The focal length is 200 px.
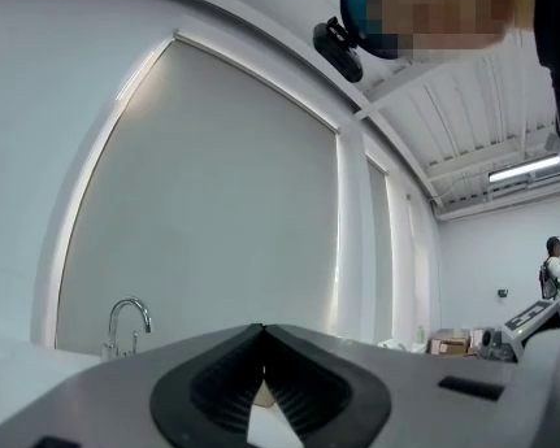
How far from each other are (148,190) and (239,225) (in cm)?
46.4

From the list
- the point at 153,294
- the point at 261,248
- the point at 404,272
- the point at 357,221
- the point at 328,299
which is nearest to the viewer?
the point at 153,294

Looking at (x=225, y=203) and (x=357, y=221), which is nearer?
(x=225, y=203)

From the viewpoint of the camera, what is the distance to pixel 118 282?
0.589 m

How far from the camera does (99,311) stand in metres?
0.516

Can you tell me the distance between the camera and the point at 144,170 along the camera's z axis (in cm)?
73.5

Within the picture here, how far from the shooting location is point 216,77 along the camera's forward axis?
3.579ft

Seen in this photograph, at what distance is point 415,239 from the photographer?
2.773 metres

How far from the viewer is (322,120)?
1748mm

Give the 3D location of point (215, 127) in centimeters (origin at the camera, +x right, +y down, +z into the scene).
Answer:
(-35.7, -54.6, 100.7)

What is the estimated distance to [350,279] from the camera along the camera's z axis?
1.392m

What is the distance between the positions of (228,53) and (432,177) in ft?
10.747

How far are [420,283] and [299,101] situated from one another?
9.355 ft

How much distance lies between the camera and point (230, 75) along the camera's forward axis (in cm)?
116.8

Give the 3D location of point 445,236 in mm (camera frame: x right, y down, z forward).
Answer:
(3358, 238, 3393)

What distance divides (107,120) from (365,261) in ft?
5.719

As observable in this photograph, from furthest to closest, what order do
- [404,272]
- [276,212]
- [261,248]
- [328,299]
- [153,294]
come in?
[404,272] → [328,299] → [276,212] → [261,248] → [153,294]

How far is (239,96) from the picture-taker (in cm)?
117.7

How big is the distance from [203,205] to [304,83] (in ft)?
4.389

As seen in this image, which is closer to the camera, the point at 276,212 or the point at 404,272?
the point at 276,212

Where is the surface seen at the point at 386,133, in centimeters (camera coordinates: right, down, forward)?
(123.1, -104.2, 202.6)

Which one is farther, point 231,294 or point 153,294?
point 231,294

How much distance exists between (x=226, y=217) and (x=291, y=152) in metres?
0.728
